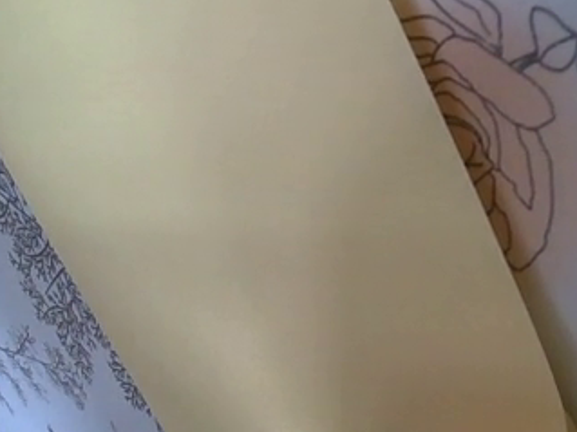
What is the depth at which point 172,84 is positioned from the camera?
0.091 m

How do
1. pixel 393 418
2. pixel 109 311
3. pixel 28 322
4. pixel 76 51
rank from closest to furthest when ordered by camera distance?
pixel 393 418, pixel 76 51, pixel 109 311, pixel 28 322

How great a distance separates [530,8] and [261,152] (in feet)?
0.125

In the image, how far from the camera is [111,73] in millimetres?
102

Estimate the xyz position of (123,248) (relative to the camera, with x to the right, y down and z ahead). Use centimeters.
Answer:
(-2.7, 0.6, 12.1)

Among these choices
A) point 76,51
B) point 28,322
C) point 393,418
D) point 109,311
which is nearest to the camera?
point 393,418

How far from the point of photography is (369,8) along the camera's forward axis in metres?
0.063

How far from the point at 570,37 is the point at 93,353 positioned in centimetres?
12.9

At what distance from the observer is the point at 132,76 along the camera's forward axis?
9.7 centimetres

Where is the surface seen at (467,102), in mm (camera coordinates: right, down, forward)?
(15, -10, 59)

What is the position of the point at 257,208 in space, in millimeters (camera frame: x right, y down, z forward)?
(-4, -1, 87)

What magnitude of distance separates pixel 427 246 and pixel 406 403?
0.073 ft

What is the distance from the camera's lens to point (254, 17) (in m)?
0.075

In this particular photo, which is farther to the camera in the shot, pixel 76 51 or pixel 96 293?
pixel 96 293

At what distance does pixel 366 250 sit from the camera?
0.075m

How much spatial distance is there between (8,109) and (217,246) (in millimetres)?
60

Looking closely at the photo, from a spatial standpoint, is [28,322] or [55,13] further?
[28,322]

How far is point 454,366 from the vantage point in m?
0.071

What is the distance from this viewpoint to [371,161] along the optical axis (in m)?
0.069

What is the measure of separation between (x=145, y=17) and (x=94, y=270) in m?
0.059

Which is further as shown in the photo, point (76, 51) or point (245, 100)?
point (76, 51)

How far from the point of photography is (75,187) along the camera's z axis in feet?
0.415

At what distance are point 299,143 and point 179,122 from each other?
0.88 inches
